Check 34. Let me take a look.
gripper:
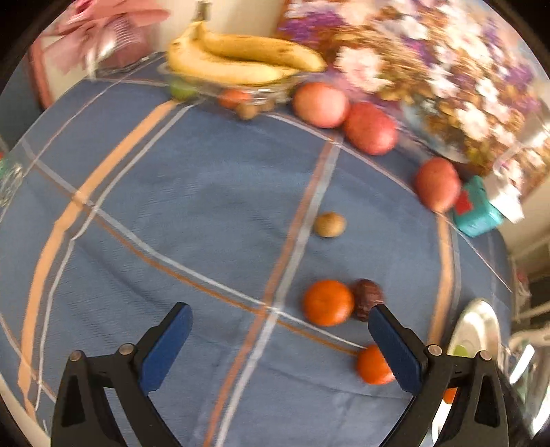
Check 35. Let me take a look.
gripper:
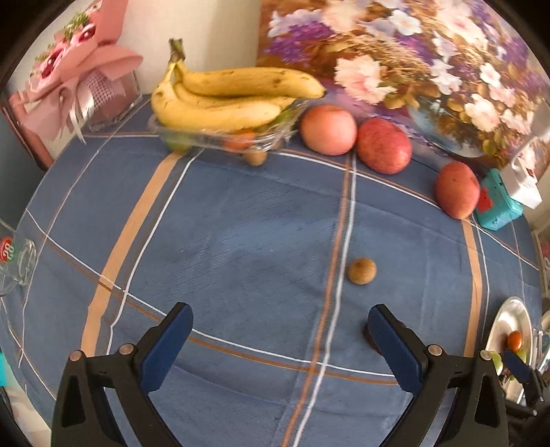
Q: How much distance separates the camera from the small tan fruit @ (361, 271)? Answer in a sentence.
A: The range from the camera to the small tan fruit @ (361, 271) is 17.8 cm.
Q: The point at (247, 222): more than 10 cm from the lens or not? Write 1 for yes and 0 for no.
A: 1
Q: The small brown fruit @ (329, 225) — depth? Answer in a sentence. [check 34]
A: The distance between the lens and the small brown fruit @ (329, 225) is 18.5 cm.
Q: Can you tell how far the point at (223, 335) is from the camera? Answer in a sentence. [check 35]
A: The z-distance from the camera to the point at (223, 335) is 16.2 cm.
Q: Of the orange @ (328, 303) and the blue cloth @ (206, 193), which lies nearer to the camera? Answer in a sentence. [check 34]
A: Of the orange @ (328, 303) and the blue cloth @ (206, 193), the shallower in depth is the orange.
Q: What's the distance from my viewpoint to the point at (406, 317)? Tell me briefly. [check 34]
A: The point at (406, 317) sits 18.5 cm from the camera.
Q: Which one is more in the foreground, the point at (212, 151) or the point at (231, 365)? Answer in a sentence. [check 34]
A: Between the point at (212, 151) and the point at (231, 365), the one that comes first in depth is the point at (231, 365).
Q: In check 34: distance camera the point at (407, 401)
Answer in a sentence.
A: Looking through the camera, the point at (407, 401) is about 15.0 cm away.
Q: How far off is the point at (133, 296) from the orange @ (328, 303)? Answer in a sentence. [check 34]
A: Between the orange @ (328, 303) and the point at (133, 296), the distance is 15.3 cm.
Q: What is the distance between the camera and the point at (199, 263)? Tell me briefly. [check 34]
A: The point at (199, 263) sits 16.1 cm from the camera.
